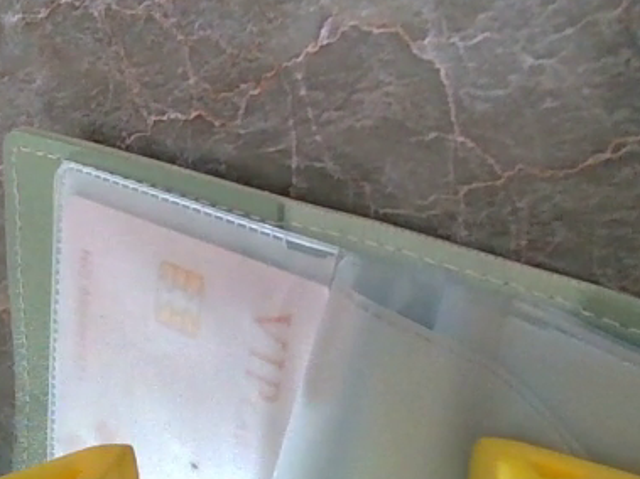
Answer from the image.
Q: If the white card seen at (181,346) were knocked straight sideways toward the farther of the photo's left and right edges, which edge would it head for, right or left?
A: right
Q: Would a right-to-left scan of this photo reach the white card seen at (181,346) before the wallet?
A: no
